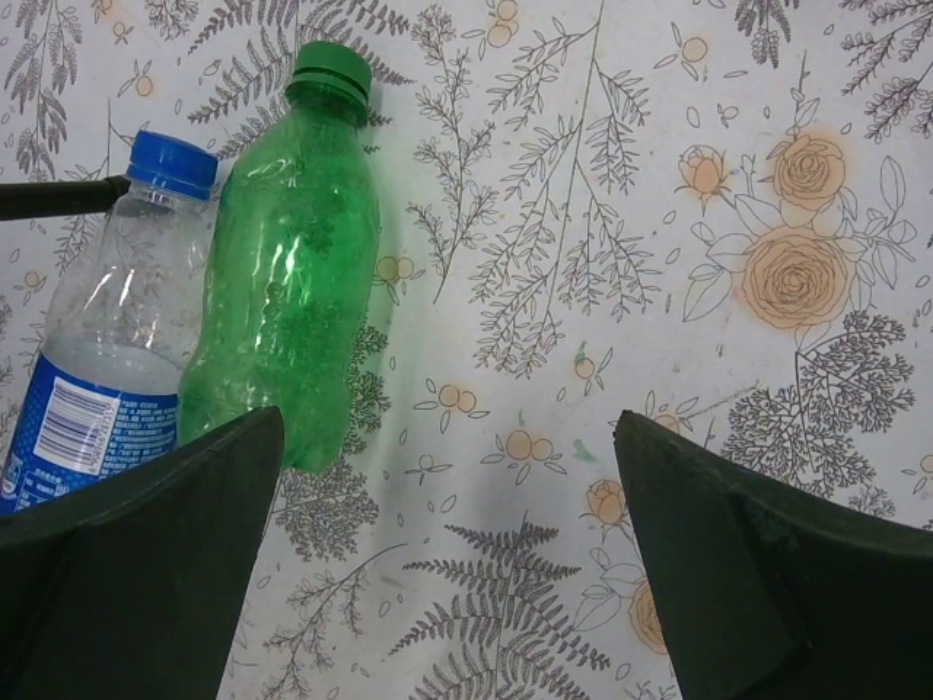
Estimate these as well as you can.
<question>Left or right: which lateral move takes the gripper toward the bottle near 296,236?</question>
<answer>Left</answer>
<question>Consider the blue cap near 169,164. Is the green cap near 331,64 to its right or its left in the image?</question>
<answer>Right</answer>
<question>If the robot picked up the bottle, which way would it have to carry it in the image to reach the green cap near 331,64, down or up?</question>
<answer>Up</answer>
